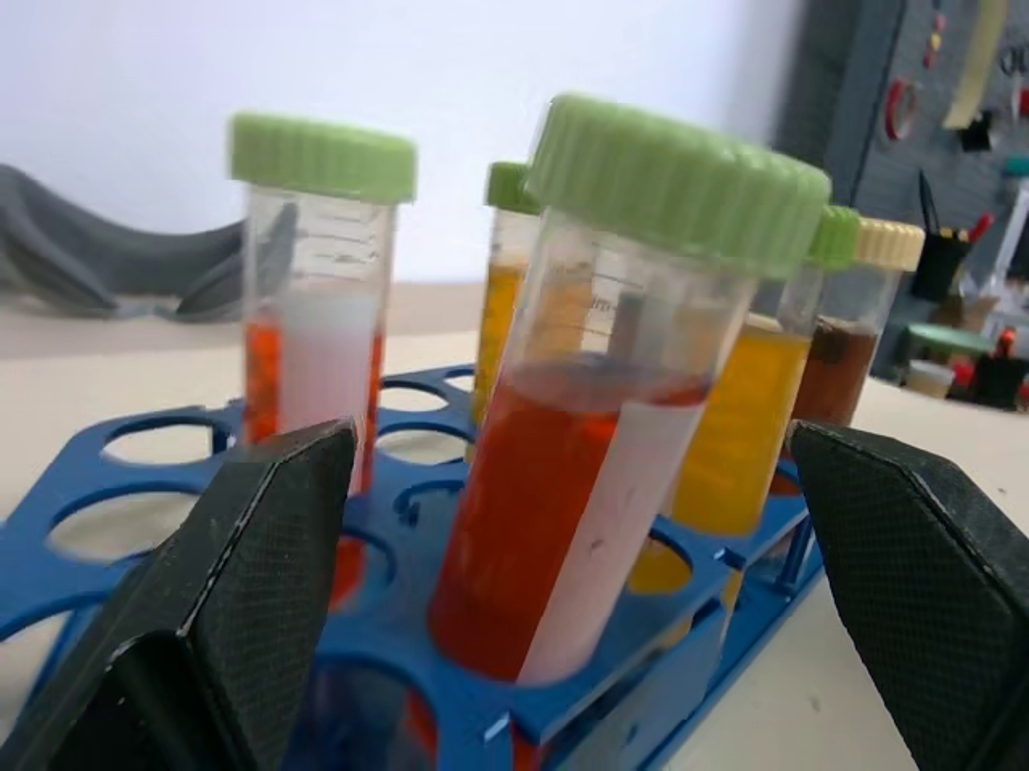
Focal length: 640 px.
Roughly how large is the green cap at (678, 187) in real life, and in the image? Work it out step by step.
Actual size ~ 3.4 cm
Edges: (537, 142), (813, 231)
Size in the image = sqrt((813 - 537)**2 + (231 - 142)**2) = 290 px
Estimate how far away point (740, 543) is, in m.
0.146
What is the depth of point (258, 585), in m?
0.066
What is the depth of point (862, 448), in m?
0.081
